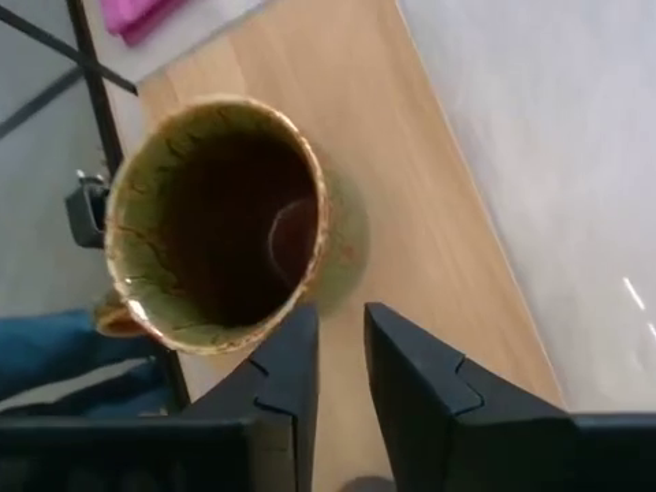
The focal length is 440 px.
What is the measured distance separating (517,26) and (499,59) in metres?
0.023

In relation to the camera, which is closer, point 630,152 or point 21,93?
point 630,152

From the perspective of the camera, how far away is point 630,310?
0.836 ft

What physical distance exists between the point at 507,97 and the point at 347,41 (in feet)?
0.351

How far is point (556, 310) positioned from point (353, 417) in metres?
0.136

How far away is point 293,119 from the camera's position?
28.6cm

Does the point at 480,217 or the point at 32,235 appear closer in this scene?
the point at 480,217

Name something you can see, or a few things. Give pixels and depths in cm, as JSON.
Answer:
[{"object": "brown mug", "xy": [216, 224], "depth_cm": 22.6}]

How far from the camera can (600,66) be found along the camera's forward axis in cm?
26.9

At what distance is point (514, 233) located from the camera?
0.278 meters

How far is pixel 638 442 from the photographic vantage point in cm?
3.6

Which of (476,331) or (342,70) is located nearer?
(476,331)

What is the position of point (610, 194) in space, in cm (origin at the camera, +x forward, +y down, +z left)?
(26.3, -3.0, -16.3)

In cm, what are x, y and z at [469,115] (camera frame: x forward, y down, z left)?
(29.3, -8.5, -9.2)

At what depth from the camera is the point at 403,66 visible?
0.265 metres

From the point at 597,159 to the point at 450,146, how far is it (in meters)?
0.091

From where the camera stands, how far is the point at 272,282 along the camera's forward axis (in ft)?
0.842

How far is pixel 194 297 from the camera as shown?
0.200 meters
